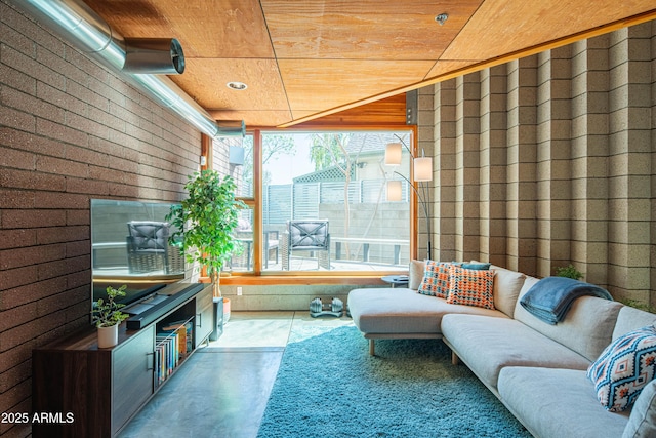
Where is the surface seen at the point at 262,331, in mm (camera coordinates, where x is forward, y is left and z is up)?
(3596, 670, -1160)

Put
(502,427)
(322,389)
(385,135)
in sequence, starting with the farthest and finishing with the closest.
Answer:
(385,135), (322,389), (502,427)

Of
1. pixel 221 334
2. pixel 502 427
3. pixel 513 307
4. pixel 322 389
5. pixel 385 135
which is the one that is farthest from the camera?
pixel 385 135

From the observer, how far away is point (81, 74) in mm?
2168

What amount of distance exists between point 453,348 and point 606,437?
138cm

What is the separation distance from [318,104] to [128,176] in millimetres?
1895

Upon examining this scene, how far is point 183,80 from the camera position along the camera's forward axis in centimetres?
294

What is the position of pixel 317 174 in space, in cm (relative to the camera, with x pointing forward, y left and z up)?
(470, 14, 59)

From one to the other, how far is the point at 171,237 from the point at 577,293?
3152 millimetres

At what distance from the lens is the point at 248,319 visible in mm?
4008

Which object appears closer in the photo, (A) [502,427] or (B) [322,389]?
(A) [502,427]

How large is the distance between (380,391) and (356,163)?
9.87ft

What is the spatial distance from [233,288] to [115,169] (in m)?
2.22

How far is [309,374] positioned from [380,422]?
739mm

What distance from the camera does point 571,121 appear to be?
3344mm

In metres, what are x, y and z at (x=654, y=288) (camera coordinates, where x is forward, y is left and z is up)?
(2.90, -2.71, -0.58)

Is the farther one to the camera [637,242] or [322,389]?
[637,242]

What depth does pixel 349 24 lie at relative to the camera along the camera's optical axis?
2.00 m

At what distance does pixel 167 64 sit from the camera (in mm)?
2074

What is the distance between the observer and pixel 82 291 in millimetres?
2180

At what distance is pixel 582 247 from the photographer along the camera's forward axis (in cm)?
318

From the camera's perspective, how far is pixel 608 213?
3127 millimetres
